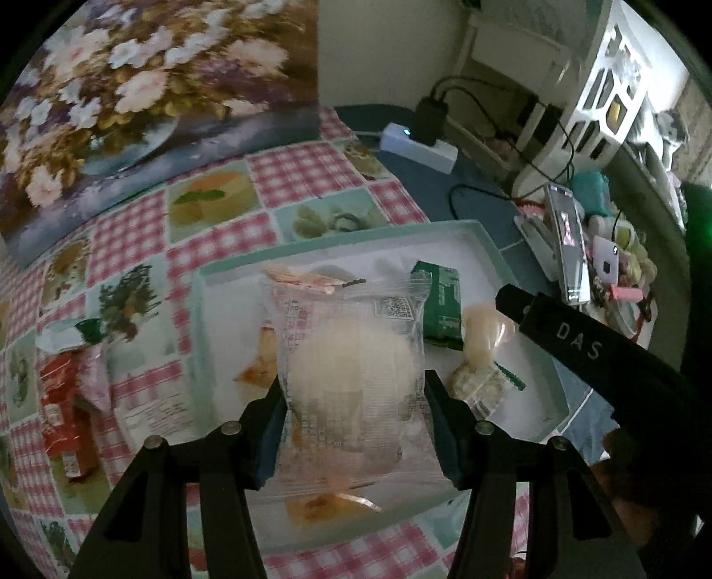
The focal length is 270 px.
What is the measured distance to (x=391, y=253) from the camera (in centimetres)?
26.4

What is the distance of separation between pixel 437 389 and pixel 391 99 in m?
0.570

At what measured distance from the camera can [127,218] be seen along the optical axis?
0.821 feet

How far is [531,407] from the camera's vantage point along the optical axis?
207 millimetres

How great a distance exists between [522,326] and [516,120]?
31.87 inches

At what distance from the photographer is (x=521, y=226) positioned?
12.77 inches

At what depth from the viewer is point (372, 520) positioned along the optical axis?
0.500 feet

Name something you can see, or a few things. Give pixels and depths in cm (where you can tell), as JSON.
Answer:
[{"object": "teal-rimmed white tray", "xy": [445, 230], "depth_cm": 26.8}, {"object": "clear-wrapped round white bun", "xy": [352, 370]}, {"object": "flower painting", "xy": [134, 103]}]

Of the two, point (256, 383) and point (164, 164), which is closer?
point (256, 383)

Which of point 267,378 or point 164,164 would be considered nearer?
point 267,378

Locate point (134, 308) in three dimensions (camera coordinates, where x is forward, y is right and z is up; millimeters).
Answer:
(205, -217, -3)

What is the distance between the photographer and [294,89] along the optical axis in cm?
27.8

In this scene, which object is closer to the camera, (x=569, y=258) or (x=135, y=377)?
(x=135, y=377)

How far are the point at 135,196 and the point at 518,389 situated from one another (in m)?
0.520

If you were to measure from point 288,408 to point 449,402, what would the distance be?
5.8 centimetres

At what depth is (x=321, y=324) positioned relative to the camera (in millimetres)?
102

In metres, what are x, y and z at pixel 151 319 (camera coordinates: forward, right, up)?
(0.204, -0.191, -0.013)

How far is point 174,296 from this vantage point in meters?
0.217
